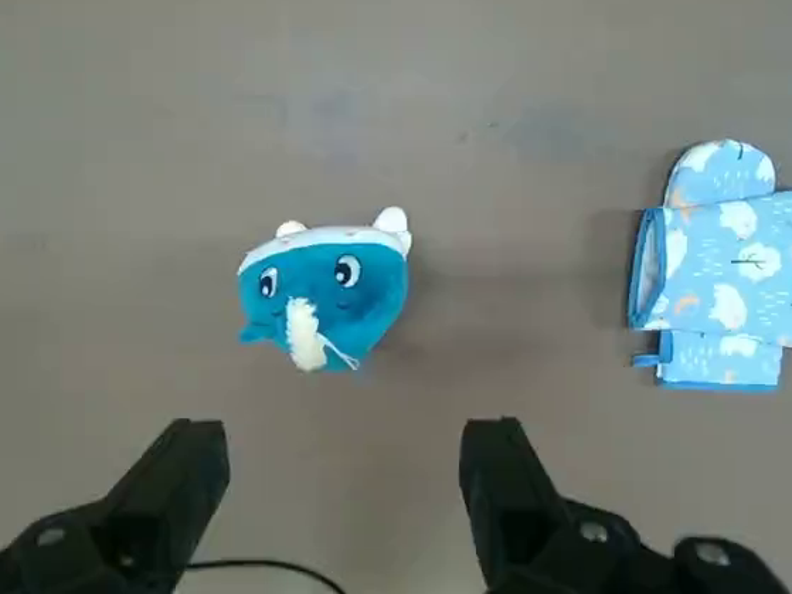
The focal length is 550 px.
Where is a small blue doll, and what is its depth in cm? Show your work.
Pixel: (371, 295)
Opposite edges: (239, 295), (407, 287)
Size in pixels = √((407 - 239)² + (295 - 287)²) = 168 px
Real size ≈ 13.3 cm
Depth = focal length · real size / size in pixels = 550 · 13.3 / 168 = 43.5 cm
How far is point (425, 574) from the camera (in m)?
0.645
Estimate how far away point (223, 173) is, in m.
0.568
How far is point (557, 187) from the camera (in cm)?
56.8
